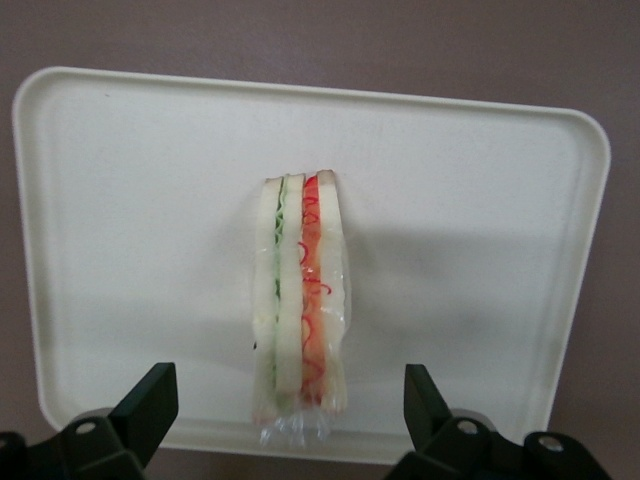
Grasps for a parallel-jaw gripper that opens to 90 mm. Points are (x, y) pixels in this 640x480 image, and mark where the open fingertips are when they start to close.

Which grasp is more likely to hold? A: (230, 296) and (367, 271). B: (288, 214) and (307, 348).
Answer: A

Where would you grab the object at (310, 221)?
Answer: [[230, 315], [365, 326]]

